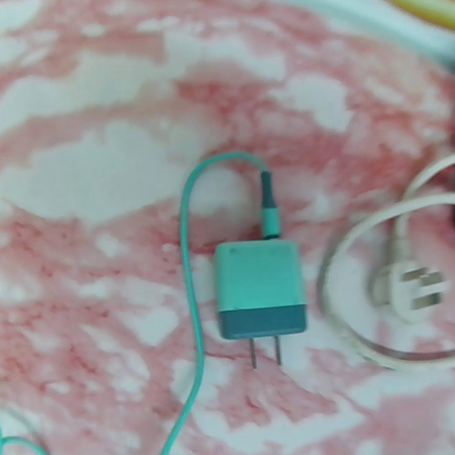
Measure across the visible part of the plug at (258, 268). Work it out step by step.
Real span ≈ 4.1 cm
Endpoints: (215, 272), (300, 266)
Span in the image = √((300 − 215)² + (272 − 266)²) = 85 px
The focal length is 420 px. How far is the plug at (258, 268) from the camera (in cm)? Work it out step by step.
Distance from the camera = focal length × real span / span in the image = 420 × 4.1 / 85 = 20.3 cm
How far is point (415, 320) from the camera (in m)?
0.221
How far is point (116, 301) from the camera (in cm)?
20.0
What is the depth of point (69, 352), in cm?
19.0
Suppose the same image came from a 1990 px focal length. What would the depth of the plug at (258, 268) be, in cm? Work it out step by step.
Distance from the camera = focal length × real span / span in the image = 1990 × 4.1 / 85 = 96.0 cm
